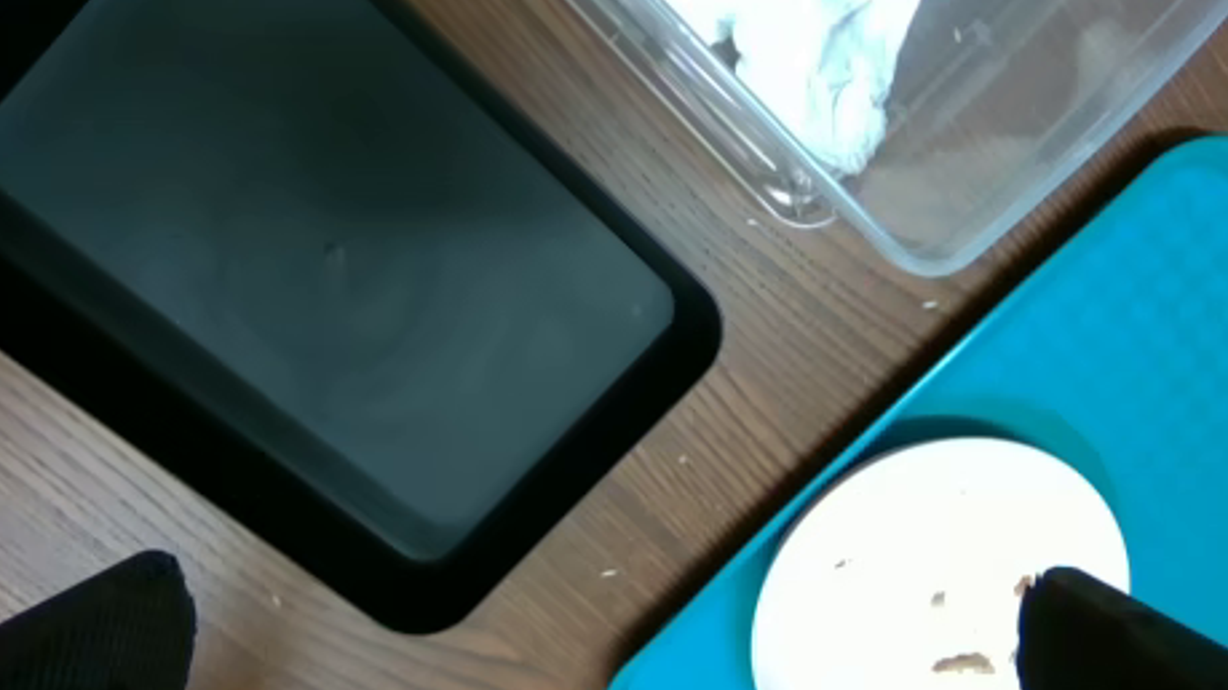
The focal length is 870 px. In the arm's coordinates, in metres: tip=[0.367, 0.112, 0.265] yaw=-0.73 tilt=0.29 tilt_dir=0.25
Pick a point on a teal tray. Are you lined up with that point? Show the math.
Teal tray: pixel (1191, 357)
Spot straight below the gripper: (500, 241)
Offset right in the image ≈ 0.329 m
Offset up in the image ≈ -0.061 m
Image right, in the arm's axes = (cos(yaw), sin(yaw)) = (cos(-0.73), sin(-0.73)) = (0.745, -0.667)
Image up, in the arm's axes = (-sin(yaw), cos(yaw)) = (0.667, 0.745)
Move = offset right × image right + offset up × image up = 0.329 × (0.745, -0.667) + (-0.061) × (0.667, 0.745) = (0.204, -0.265) m
New position = tip + move = (0.367, 0.112) + (0.204, -0.265) = (0.571, -0.153) m
Distance to move = √(0.204² + (-0.265)²) = 0.334 m
Lined up (within 0.02 m)? 0.334 ≥ 0.02, so no
